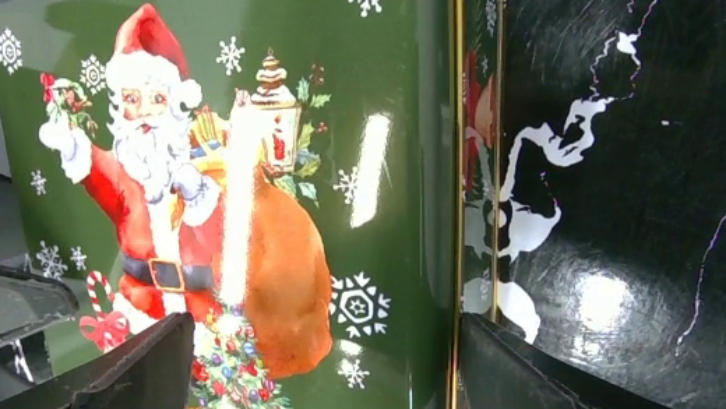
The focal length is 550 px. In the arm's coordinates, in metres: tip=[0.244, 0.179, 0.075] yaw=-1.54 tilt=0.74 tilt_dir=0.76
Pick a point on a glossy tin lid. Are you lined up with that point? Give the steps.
Glossy tin lid: pixel (232, 120)
Spot straight below the gripper: (323, 326)
Error right in the image ≈ -0.026 m
Error up in the image ≈ 0.054 m
Image right, in the arm's axes = (cos(yaw), sin(yaw)) = (cos(-1.54), sin(-1.54)) = (0.031, -1.000)
Image up, in the arm's axes = (-sin(yaw), cos(yaw)) = (1.000, 0.031)
Move = error right * image right + error up * image up = -0.026 * (0.031, -1.000) + 0.054 * (1.000, 0.031) = (0.053, 0.028) m
New position = tip + move = (0.244, 0.179) + (0.053, 0.028) = (0.297, 0.207) m
Length of the move = sqrt(0.053^2 + 0.028^2) = 0.060 m
Lined up (within 0.02 m)? 0.060 >= 0.02, so no
